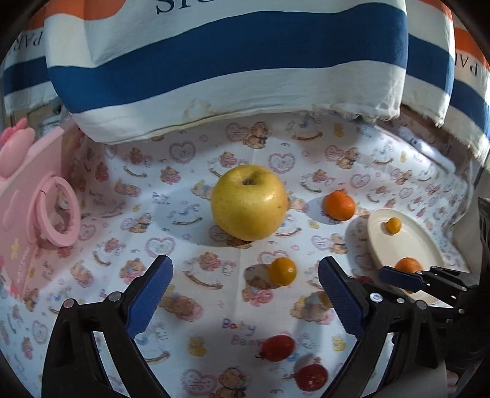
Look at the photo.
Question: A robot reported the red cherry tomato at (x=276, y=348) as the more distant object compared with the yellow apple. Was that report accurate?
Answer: No

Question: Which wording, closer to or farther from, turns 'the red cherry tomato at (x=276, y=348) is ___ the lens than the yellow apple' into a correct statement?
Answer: Closer to

